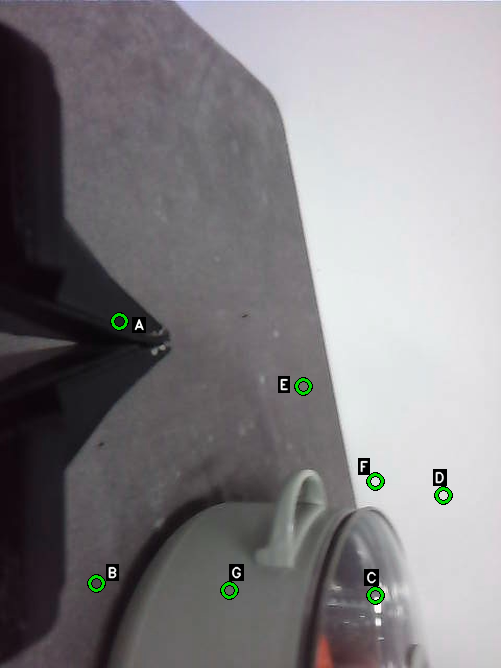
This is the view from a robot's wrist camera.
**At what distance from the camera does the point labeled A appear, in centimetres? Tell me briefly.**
10 centimetres from the camera.

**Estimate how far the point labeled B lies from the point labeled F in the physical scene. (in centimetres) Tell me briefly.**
~58 centimetres

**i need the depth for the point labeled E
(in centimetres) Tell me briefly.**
66 centimetres, roughly.

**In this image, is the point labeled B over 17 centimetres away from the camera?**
Yes.

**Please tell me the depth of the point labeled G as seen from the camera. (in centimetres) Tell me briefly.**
28 centimetres, roughly.

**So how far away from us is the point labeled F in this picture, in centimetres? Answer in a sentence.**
The depth is 79 centimetres.

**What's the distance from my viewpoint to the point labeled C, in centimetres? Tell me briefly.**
Roughly 38 centimetres from the viewpoint.

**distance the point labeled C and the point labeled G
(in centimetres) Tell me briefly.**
Around 16 centimetres.

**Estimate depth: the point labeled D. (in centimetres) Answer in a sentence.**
I'd say 74 centimetres.

